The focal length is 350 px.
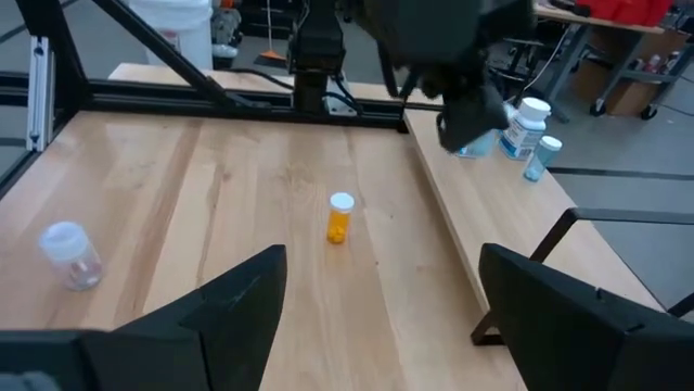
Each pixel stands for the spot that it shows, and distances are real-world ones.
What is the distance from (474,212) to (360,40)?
3.490 metres

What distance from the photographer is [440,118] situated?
299 millimetres

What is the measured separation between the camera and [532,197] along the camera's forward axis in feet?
1.544

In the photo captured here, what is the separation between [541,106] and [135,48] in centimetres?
301.7

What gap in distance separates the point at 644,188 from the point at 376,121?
2.522 m

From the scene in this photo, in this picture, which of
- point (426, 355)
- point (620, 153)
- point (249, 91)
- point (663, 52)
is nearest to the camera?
point (426, 355)

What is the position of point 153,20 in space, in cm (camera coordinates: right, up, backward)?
(-110.5, 100.3, -196.7)

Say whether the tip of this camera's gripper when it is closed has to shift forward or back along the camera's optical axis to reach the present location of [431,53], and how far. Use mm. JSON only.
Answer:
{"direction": "forward", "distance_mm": 114}

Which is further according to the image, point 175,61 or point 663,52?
point 663,52

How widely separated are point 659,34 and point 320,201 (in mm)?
3566

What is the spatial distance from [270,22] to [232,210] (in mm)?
3272

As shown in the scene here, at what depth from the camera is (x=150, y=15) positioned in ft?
6.409

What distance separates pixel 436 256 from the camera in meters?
0.426

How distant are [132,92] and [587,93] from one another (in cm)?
376.1

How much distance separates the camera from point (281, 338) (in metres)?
0.321

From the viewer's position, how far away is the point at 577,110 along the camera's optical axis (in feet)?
10.219

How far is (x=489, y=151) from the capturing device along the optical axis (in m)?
0.537

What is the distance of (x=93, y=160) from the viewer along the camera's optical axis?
0.460m

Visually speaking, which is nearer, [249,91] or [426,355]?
[426,355]

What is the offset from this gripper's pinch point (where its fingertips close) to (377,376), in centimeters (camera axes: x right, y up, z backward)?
(1.6, -14.0, -19.9)

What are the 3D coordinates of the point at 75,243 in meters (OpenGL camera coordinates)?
(-0.236, -0.040, -0.299)

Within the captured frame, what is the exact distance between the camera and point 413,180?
0.534 m

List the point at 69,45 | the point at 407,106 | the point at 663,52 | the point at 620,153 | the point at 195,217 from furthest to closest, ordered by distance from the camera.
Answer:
the point at 663,52
the point at 620,153
the point at 407,106
the point at 69,45
the point at 195,217

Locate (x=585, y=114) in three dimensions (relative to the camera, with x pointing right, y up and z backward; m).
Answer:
(2.085, 0.727, -3.057)

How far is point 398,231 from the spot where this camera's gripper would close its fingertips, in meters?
0.344

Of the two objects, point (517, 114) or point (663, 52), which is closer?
point (517, 114)

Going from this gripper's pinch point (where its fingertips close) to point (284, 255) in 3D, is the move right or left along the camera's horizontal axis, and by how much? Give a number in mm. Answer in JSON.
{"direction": "left", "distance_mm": 29}
